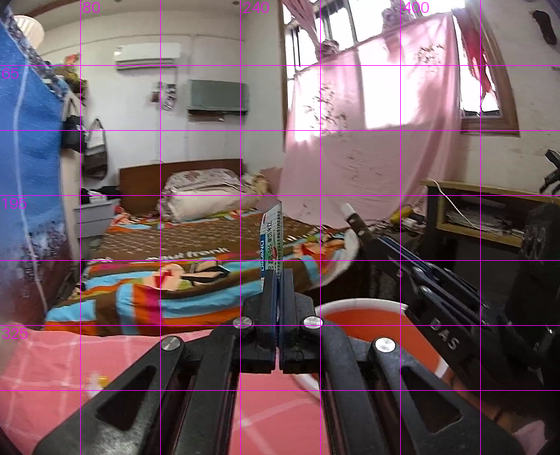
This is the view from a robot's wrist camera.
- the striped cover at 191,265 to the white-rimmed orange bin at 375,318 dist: 2.3 feet
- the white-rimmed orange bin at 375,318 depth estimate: 1.4 feet
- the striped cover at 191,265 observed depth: 2.8 feet
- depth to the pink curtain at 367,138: 3.9 feet
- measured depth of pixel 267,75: 6.6 feet
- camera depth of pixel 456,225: 1.9 feet
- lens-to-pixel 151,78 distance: 6.3 feet
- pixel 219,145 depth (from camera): 8.3 feet
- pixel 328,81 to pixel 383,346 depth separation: 4.3 feet
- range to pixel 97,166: 5.8 feet
